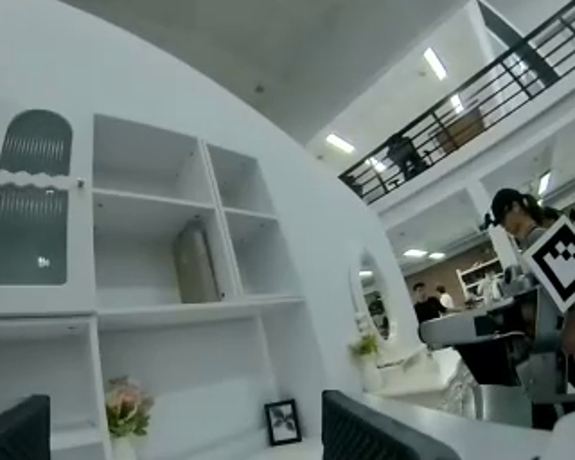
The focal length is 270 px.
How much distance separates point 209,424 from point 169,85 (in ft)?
5.842

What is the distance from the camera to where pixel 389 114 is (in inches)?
251.62

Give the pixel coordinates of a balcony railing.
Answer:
(514, 78)

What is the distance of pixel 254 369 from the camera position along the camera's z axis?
3.110 feet

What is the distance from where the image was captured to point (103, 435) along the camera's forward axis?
340mm

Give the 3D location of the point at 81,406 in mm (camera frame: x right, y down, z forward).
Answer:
(-493, 456, 460)

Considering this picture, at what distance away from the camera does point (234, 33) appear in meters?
4.441

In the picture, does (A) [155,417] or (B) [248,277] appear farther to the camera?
(B) [248,277]

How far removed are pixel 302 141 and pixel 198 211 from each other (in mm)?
5749

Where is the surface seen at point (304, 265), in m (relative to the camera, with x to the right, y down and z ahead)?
(0.094, 0.185, 1.484)

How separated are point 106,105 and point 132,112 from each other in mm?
127

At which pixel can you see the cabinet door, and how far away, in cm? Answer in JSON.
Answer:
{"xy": [31, 221], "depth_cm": 40.8}

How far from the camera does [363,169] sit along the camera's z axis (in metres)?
5.642

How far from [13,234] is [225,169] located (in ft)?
2.890

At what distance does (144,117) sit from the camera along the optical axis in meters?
1.169

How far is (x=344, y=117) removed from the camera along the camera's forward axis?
20.115ft

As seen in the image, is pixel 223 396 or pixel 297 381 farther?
pixel 297 381

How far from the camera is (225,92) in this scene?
75.72 inches

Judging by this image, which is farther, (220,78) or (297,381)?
(220,78)
